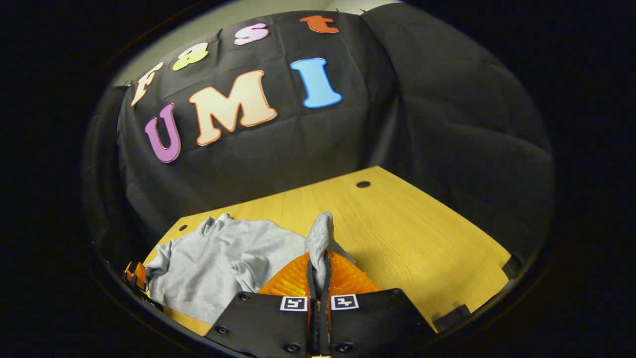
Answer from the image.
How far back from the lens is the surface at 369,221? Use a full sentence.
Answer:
The surface at 369,221 sits 39.1 cm from the camera.
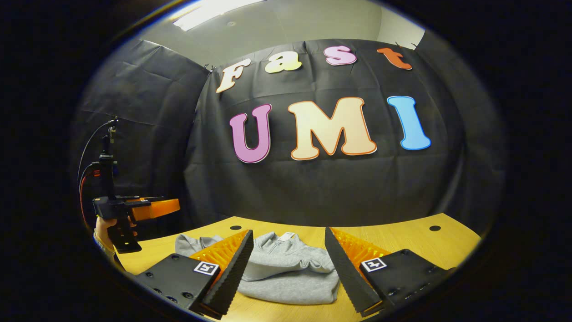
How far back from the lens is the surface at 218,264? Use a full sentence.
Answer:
The surface at 218,264 sits 6.6 cm from the camera.
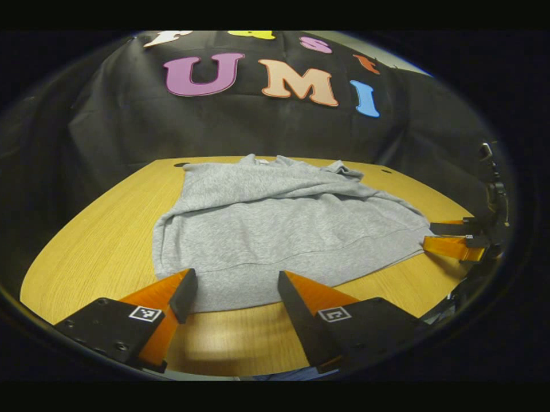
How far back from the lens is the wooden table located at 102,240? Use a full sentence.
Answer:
The wooden table located at 102,240 sits 15.4 cm from the camera.
